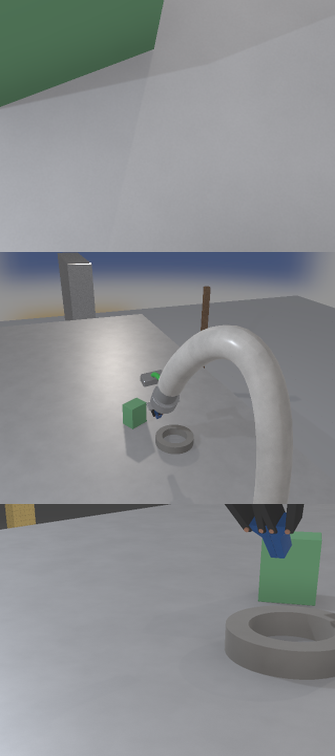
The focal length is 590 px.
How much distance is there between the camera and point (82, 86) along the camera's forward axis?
211 mm

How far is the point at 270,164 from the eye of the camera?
0.688 feet

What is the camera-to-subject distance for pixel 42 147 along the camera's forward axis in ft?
0.663

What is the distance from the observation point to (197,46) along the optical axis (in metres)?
0.221

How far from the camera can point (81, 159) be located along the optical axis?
0.664 ft

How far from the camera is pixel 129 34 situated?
7.76 inches

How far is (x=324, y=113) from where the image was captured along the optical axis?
0.715 feet

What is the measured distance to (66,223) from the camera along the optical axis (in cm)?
19.5

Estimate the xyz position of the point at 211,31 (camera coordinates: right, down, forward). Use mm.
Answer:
(16, -36, 224)

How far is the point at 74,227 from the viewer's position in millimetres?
195
